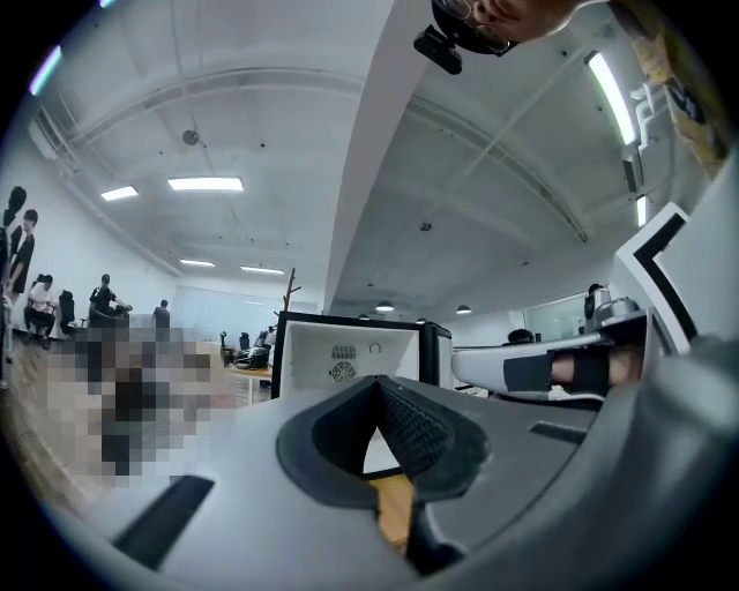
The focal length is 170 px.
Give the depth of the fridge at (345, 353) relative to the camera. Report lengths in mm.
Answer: Approximately 615 millimeters
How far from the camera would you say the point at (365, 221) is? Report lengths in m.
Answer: Approximately 3.041 meters
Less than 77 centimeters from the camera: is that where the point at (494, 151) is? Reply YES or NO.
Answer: NO
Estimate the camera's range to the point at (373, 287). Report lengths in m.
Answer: Approximately 5.255 meters
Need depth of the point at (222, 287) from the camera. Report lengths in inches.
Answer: Approximately 168.9 inches
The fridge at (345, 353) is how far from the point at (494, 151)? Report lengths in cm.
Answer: Approximately 279.8 centimeters
